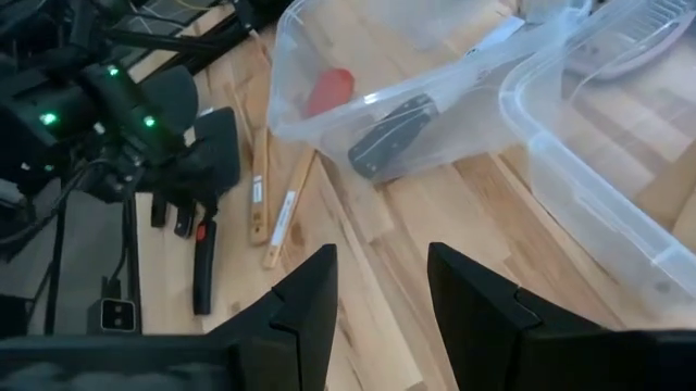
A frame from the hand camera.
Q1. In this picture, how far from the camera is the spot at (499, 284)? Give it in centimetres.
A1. 8 cm

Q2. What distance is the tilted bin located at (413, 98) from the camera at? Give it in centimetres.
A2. 27 cm

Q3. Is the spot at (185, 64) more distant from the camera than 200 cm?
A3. no

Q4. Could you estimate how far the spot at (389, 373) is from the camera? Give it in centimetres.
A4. 32 cm

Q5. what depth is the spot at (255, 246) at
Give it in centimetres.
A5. 45 cm

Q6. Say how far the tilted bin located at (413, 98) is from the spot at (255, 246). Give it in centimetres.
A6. 29 cm

